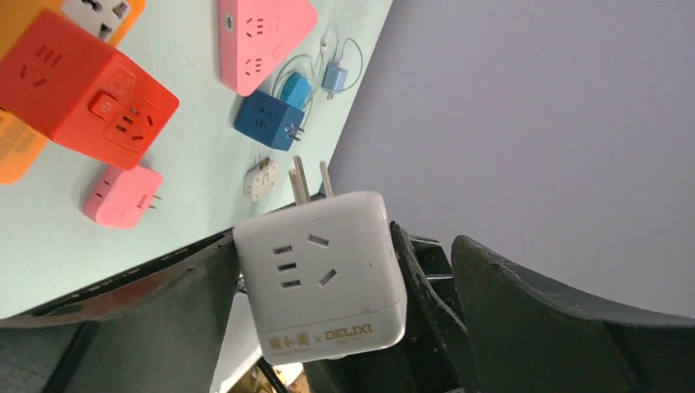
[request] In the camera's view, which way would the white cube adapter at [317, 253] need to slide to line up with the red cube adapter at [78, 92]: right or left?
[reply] left
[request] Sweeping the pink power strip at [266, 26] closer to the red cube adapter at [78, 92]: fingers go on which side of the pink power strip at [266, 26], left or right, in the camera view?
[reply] right
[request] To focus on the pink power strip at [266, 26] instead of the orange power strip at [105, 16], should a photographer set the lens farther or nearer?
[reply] farther
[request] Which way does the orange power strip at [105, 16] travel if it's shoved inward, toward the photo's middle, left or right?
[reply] right
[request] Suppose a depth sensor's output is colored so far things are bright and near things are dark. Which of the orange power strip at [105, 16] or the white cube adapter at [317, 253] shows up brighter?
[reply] the orange power strip
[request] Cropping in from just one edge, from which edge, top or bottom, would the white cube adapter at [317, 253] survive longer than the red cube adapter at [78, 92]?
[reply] top
